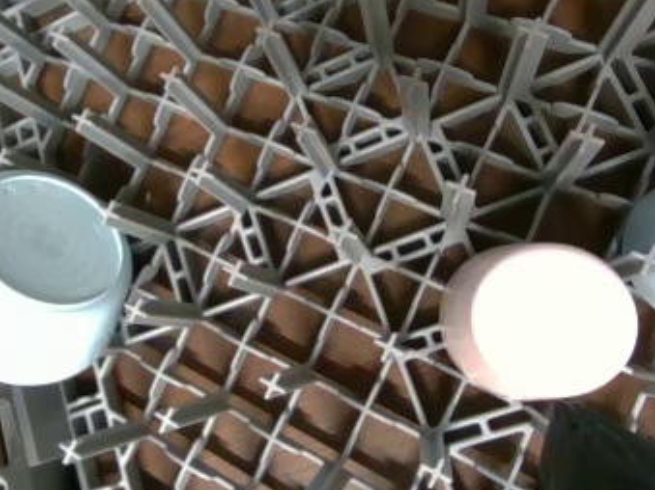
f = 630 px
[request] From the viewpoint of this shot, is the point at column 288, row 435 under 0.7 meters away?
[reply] Yes.
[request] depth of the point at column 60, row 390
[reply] 0.371 meters.
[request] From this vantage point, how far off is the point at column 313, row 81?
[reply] 0.383 meters.
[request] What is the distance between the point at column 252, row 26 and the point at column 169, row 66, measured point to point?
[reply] 0.061 meters.
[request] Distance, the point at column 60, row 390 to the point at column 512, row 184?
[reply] 0.292 meters.
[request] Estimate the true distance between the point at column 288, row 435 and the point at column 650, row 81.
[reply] 0.271 meters.
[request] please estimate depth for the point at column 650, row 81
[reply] 0.355 meters.
